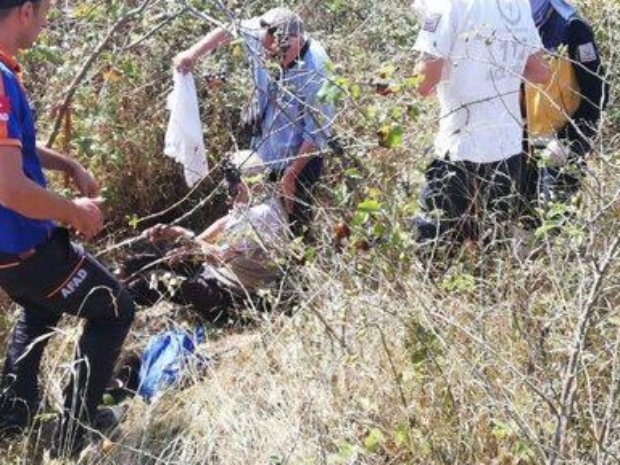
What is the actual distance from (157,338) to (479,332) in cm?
134

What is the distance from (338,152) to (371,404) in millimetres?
1112

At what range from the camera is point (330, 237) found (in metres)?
2.66

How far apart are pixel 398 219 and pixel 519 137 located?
91cm

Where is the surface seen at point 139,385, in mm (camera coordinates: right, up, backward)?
(-629, -562, -2894)

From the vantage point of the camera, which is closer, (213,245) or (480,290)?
(480,290)

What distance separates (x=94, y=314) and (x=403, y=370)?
0.97 meters

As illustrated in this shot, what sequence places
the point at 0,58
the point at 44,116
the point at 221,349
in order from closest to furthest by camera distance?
the point at 0,58
the point at 221,349
the point at 44,116

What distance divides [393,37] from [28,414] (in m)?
3.27

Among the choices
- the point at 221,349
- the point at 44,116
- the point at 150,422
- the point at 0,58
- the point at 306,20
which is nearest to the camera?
the point at 0,58

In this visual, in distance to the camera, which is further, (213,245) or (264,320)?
(213,245)

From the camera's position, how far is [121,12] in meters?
3.22

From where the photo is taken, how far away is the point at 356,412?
2123 millimetres

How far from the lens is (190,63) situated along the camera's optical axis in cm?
327

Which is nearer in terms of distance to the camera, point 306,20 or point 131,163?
point 131,163

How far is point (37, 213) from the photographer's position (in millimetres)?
2147

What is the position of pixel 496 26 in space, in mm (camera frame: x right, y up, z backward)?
(660, 734, -2829)

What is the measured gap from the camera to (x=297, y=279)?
287cm

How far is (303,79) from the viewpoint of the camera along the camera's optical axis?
127 inches

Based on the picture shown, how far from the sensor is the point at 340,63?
4.40 meters

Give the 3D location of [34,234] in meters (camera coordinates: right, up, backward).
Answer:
(-0.83, -0.01, -2.32)

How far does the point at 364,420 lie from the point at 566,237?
99 cm

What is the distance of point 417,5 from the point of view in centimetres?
310
